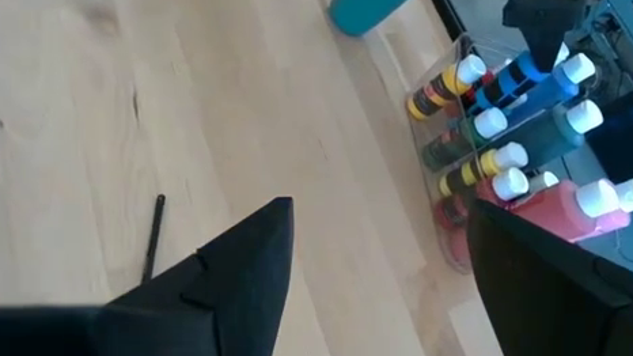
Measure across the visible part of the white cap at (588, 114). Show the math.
Real size ≈ 3.1 cm
Endpoints: (569, 124), (599, 109)
Size in pixels = sqrt((599 - 569)^2 + (124 - 109)^2) = 34 px
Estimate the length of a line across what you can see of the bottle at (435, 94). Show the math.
Real size ≈ 10.4 cm
Endpoints: (410, 113), (481, 61)
Size in pixels = sqrt((481 - 410)^2 + (113 - 61)^2) = 88 px
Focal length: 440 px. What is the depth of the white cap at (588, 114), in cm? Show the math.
Distance from the camera = focal length * real size / size in pixels = 440 * 3.1 / 34 = 40.1 cm
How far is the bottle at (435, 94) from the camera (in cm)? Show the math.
Distance from the camera = focal length * real size / size in pixels = 440 * 10.4 / 88 = 52.0 cm
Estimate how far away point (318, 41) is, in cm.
51.1
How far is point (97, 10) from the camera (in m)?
0.37
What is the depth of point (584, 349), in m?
0.06
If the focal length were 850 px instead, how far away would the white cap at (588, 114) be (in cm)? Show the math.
Distance from the camera = focal length * real size / size in pixels = 850 * 3.1 / 34 = 77.5 cm
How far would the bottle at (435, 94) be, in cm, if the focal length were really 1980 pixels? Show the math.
Distance from the camera = focal length * real size / size in pixels = 1980 * 10.4 / 88 = 234.0 cm
